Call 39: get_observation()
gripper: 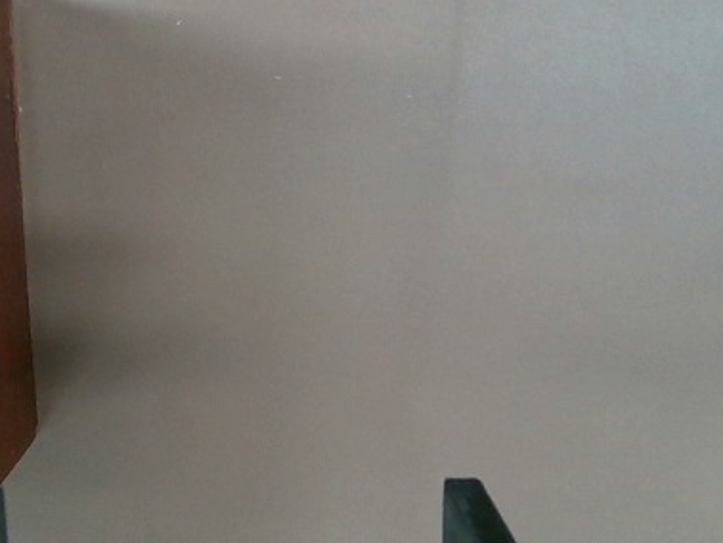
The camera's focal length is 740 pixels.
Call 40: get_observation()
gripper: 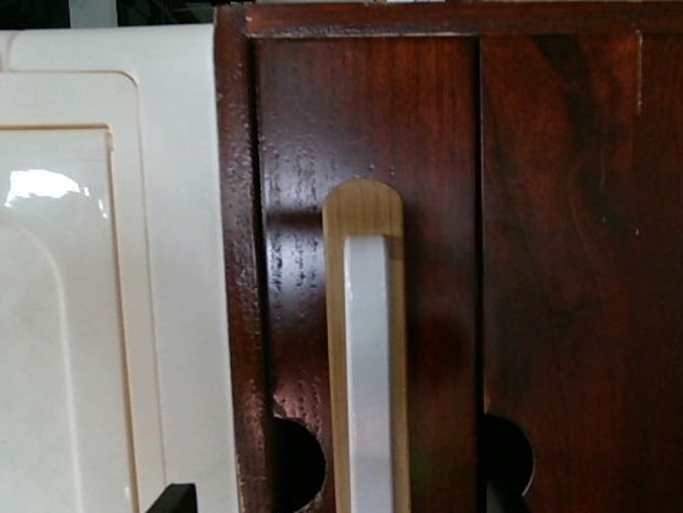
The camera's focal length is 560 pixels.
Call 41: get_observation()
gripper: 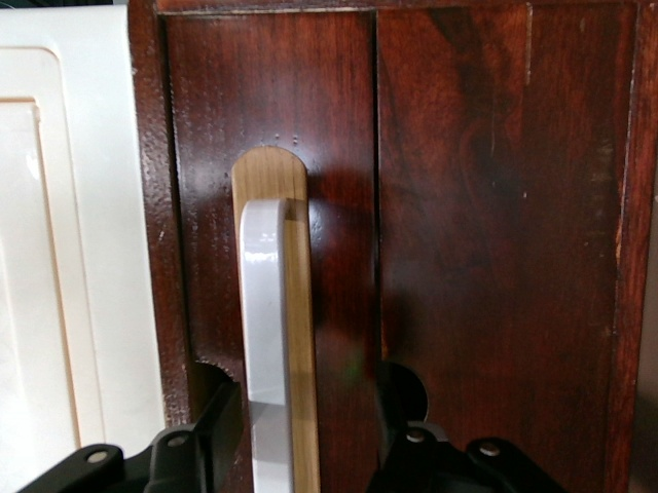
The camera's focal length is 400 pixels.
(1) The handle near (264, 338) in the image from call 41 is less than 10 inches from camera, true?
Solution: yes
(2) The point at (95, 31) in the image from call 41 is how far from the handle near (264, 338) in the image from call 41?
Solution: 5.3 inches
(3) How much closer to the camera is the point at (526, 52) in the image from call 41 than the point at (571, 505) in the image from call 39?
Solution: 18.9 inches
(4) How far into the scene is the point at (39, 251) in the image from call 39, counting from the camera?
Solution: 21.4 inches
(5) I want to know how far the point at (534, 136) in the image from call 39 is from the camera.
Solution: 21.8 inches
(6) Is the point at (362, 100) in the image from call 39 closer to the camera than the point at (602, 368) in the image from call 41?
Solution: no
